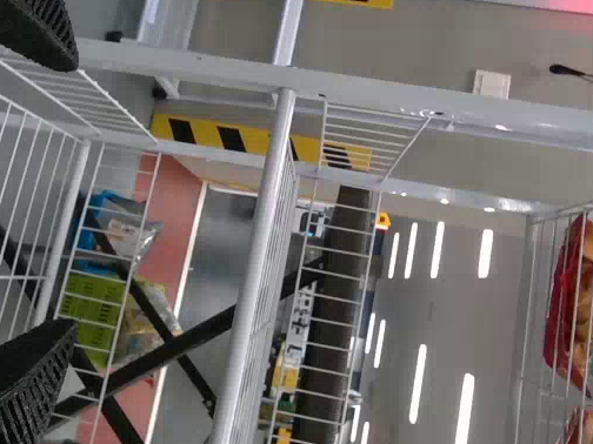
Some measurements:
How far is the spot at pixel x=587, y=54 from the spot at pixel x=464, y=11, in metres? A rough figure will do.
0.4

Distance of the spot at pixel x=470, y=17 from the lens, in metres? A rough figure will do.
1.6

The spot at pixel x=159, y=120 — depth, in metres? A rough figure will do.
1.6

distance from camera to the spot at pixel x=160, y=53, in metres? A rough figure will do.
0.3

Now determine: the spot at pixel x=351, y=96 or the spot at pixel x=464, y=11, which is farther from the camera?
spot at pixel x=464, y=11

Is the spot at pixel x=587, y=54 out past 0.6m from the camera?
Yes

